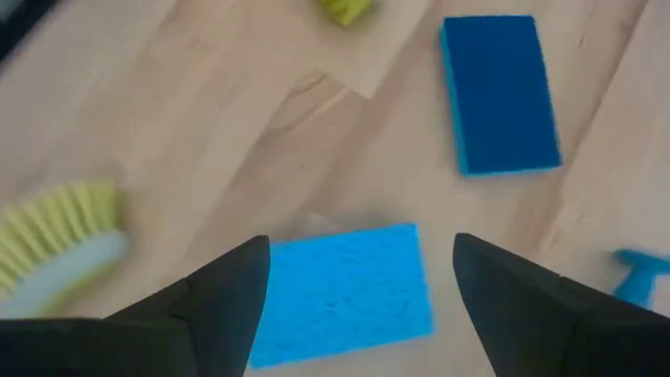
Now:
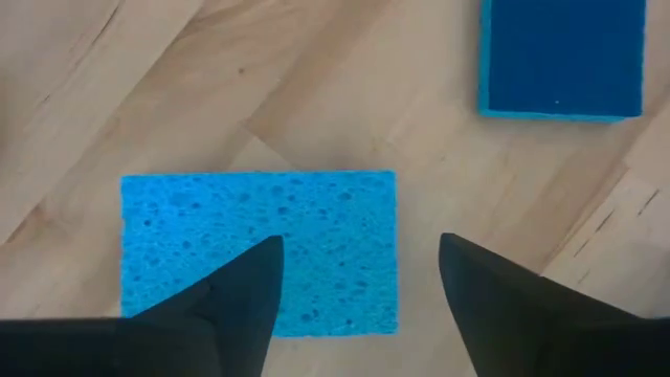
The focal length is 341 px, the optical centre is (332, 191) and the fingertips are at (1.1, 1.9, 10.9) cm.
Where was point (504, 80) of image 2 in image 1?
[474, 154]
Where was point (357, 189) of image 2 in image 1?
[392, 237]
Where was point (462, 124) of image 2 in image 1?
[451, 186]
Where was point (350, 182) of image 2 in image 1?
[386, 233]
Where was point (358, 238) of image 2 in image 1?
[398, 271]
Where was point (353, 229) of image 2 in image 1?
[394, 265]
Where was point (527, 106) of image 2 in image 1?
[492, 169]
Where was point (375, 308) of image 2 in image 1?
[417, 318]
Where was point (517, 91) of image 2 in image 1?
[484, 160]
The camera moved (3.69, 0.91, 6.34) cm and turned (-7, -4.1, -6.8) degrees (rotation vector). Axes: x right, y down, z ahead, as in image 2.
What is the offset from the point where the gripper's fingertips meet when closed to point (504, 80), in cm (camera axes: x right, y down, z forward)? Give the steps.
Same point in image 1: (474, 154)
Lens distortion: small
With the camera's turn undone = (474, 154) rotated by (7, 4.1, 6.8) degrees = (513, 129)
Shift in y = 129 - 80 = 49 px
Pixels from centre = 129 - 191 = -62 px
Depth = (focal length · move down - pixels from centre · move ahead) / shift = (341 · 0.91 - (-62) · 6.34) / 49 = (310.31 - (-393.08)) / 49 = 703.39 / 49 = 14.4 cm
Right of the camera = (x - centre x) · depth / focal length = (504 - 332) · 14.4 / 341 = 7.3 cm
Down from the camera = (y - centre y) · depth / focal length = (80 - 191) · 14.4 / 341 = -4.7 cm
From the fingertips = (right, down, depth) - fingertips = (7.3, -4.7, 14.4) - (1.1, 1.9, 10.9) = (6.2, -6.6, 3.5) cm
Is that point where the fingertips would close? no
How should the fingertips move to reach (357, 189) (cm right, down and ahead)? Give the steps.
Same point in image 1: (392, 237)
Lens distortion: small
With the camera's turn undone = (392, 237) rotated by (7, 4.1, 6.8) degrees = (413, 204)
Shift in x = 413 - 357 = 56 px
Pixels from centre = 413 - 332 = 81 px
Depth = (focal length · move right - pixels from centre · move ahead) / shift = (341 · 3.69 - 81 · 6.34) / 56 = (1258.29 - 513.54) / 56 = 744.75 / 56 = 13.3 cm
Right of the camera = (x - centre x) · depth / focal length = (357 - 332) · 13.3 / 341 = 1.0 cm
Down from the camera = (y - centre y) · depth / focal length = (189 - 191) · 13.3 / 341 = -0.1 cm
From the fingertips = (right, down, depth) - fingertips = (1.0, -0.1, 13.3) - (1.1, 1.9, 10.9) = (-0.1, -2.0, 2.4) cm
Is that point where the fingertips would close? no
